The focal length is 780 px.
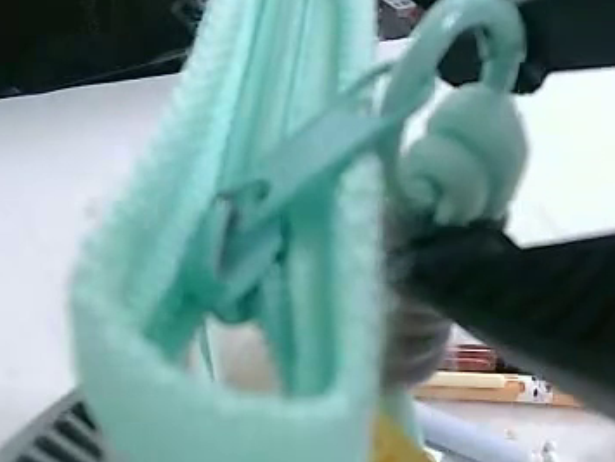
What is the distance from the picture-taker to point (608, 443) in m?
0.32

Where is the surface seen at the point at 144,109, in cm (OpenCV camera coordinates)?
(-10.3, -7.7, 48.5)

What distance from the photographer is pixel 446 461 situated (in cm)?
31.0

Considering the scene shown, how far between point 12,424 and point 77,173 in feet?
0.55

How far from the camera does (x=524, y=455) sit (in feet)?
1.01

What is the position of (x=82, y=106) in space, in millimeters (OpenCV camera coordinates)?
(-143, -79, 484)

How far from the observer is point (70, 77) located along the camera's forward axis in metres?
0.68

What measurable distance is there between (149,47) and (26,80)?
11.2 centimetres

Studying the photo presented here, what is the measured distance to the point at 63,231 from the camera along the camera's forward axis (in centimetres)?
39.6

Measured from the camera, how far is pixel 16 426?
1.009 ft

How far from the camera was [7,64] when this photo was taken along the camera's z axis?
651 millimetres

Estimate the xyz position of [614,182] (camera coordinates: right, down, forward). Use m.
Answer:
(0.172, -0.028, 0.456)

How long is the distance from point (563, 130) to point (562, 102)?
0.112ft

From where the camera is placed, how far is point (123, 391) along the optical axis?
106 mm

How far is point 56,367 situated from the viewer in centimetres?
33.1
